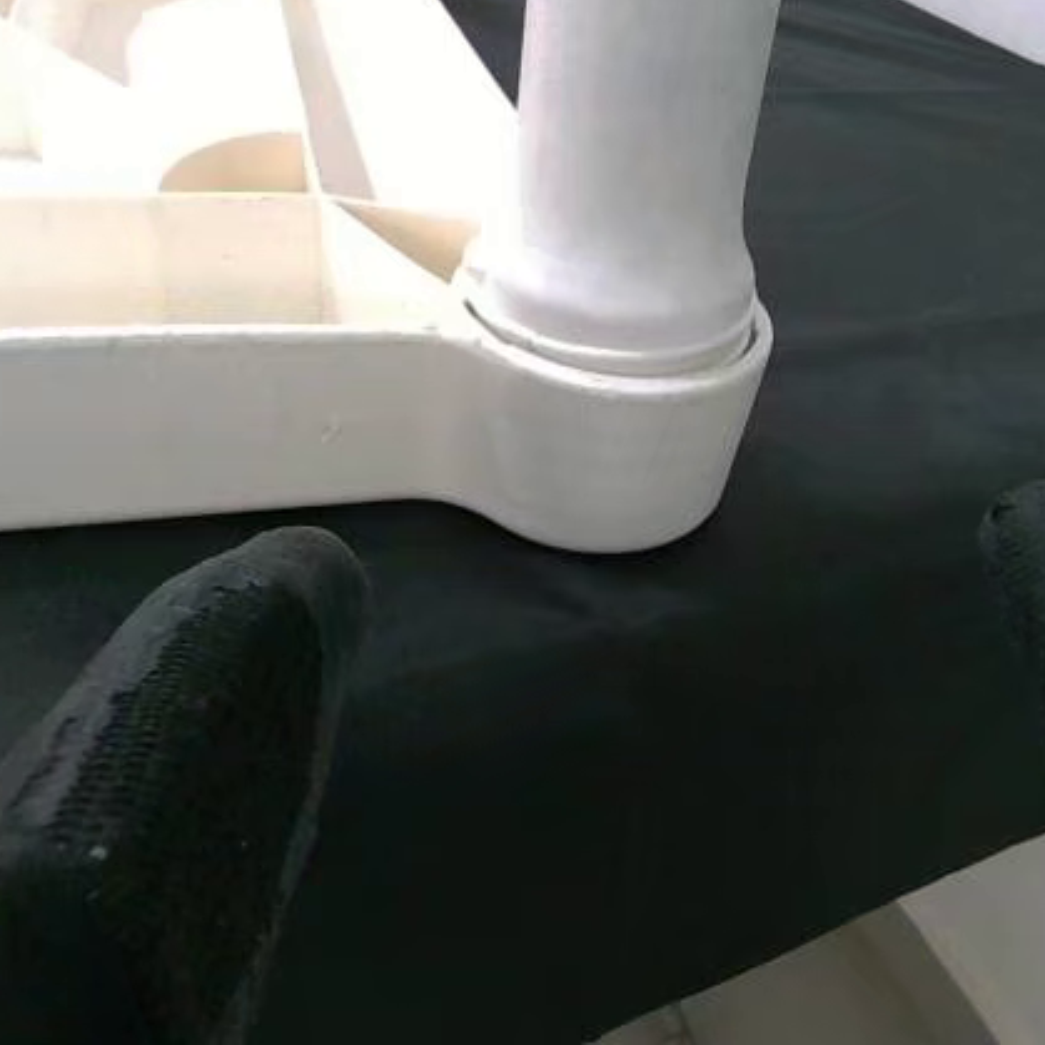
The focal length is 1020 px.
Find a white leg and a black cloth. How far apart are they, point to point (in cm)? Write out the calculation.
White leg: at (614, 270), depth ≈ 17.0 cm
Black cloth: at (627, 776), depth ≈ 19.6 cm
Gap in the image plane ≈ 9.3 cm
Depth gap = 19.6 - 17.0 = 2.6 cm
Straight-line distance = √(gap in the image plane² + depth gap²) = √(9.3² + 2.6²) = 9.7 cm
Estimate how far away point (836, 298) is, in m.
0.317
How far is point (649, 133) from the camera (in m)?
0.160
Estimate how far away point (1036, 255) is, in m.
0.373
